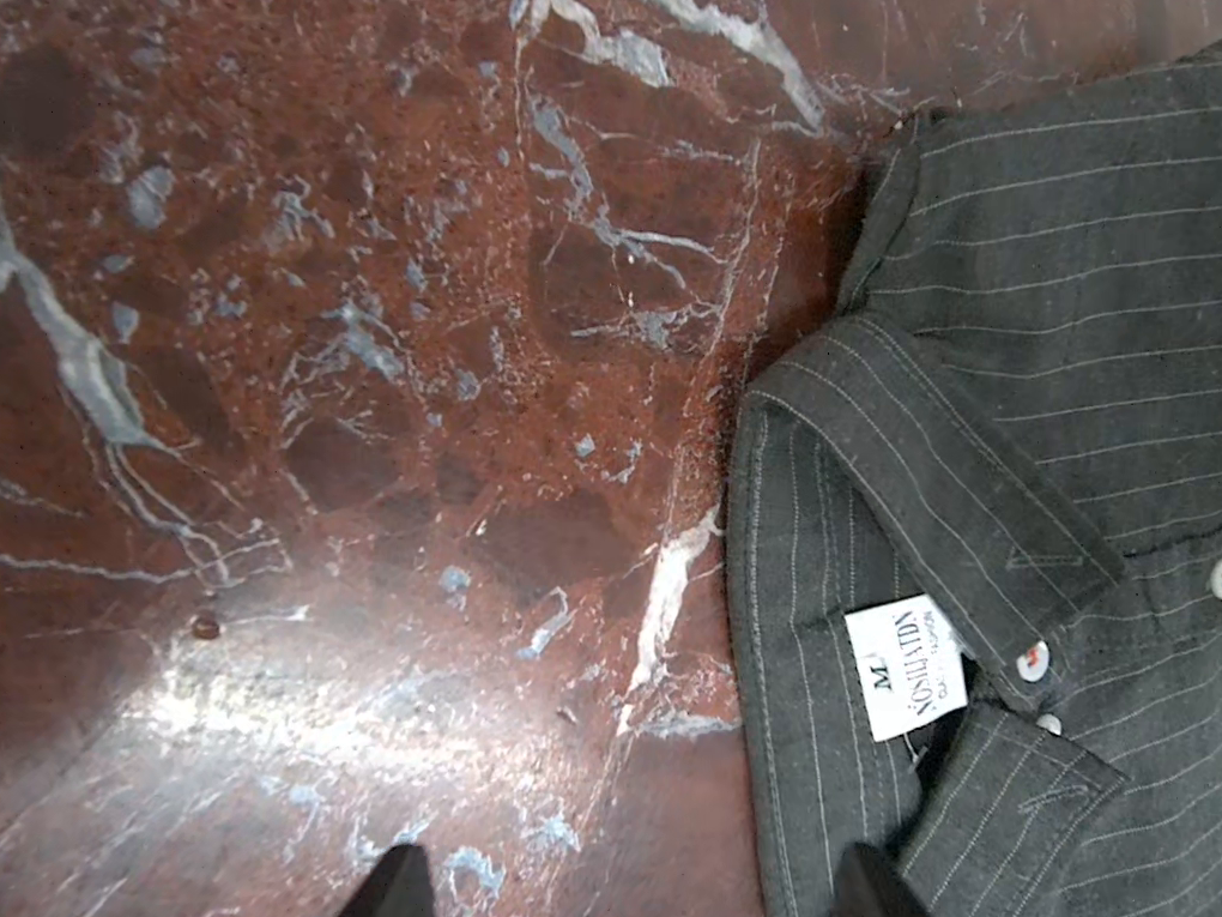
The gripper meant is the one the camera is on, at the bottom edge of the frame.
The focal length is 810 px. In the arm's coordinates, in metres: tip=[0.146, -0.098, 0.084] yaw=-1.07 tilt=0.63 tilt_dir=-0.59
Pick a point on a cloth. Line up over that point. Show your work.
Cloth: at (1074, 411)
Going straight down, the gripper lands at: (405, 638)
Error right in the picture ≈ 0.172 m
Error up in the picture ≈ 0.033 m
Picture right, in the arm's axes = (cos(yaw), sin(yaw)) = (cos(-1.07), sin(-1.07)) = (0.480, -0.877)
Picture up, in the arm's axes = (-sin(yaw), cos(yaw)) = (0.877, 0.480)
Move = error right × picture right + error up × picture up = 0.172 × (0.480, -0.877) + 0.033 × (0.877, 0.480) = (0.112, -0.135) m
Goal = tip + move = (0.146, -0.098) + (0.112, -0.135) = (0.258, -0.233) m
Length of the move = √(0.112² + (-0.135)²) = 0.175 m
Lined up before moving (within 0.02 m)? 0.175 ≥ 0.02, so no
